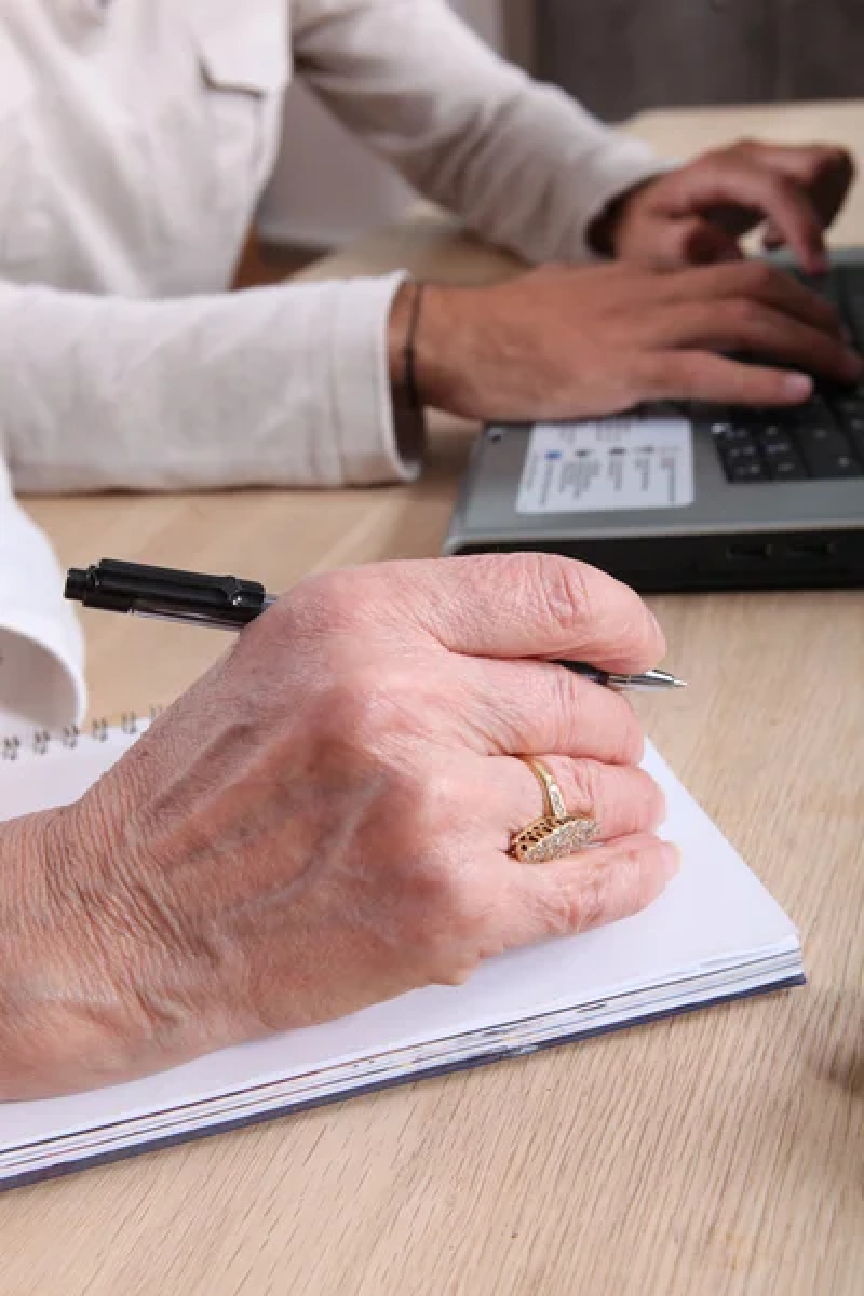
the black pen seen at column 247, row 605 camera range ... 482mm
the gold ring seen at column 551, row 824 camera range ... 451mm
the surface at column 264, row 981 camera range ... 442mm
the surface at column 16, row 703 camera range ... 564mm
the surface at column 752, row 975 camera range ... 453mm
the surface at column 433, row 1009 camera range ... 447mm
